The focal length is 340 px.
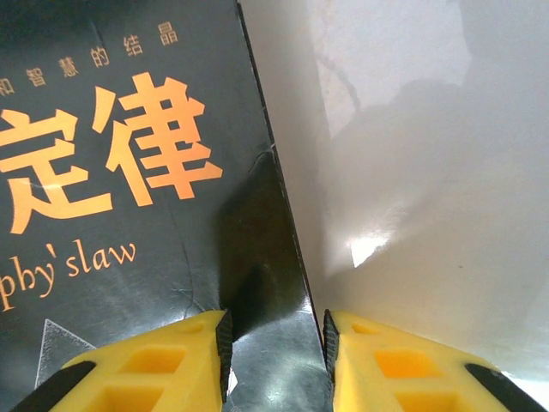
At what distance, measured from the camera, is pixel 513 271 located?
71 millimetres

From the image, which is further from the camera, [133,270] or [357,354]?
[133,270]

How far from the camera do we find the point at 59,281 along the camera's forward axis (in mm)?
93

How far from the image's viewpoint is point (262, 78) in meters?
0.076

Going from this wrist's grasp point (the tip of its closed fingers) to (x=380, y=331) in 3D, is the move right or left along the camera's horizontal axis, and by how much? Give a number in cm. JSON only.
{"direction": "right", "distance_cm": 2.3}

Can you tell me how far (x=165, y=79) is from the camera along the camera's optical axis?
0.236ft

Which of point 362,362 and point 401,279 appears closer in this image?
point 362,362

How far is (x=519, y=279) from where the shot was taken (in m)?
0.071

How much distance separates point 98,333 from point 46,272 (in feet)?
0.075

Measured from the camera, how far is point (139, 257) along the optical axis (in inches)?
3.43

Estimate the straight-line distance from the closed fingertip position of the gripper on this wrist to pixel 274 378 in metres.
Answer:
0.015

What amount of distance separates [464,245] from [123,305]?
0.289 feet

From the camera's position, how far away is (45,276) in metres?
0.093

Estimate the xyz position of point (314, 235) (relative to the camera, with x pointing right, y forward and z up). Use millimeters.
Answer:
(11, 90, -8)

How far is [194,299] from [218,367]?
1.8 centimetres

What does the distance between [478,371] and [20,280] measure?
0.116 meters

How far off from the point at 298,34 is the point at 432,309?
0.236ft

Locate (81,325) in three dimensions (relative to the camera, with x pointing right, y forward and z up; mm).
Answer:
(-56, 98, -36)

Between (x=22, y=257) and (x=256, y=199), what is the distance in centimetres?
6.9

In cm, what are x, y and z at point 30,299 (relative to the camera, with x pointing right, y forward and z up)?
(-7.0, 9.7, -2.8)

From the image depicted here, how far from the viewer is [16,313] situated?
0.100m

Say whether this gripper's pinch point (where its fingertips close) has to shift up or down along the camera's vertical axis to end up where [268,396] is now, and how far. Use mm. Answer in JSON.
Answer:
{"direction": "down", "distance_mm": 22}

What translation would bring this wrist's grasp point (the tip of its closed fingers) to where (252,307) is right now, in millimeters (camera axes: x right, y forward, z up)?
(-7, -6, 7)

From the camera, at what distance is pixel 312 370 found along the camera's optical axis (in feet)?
0.304
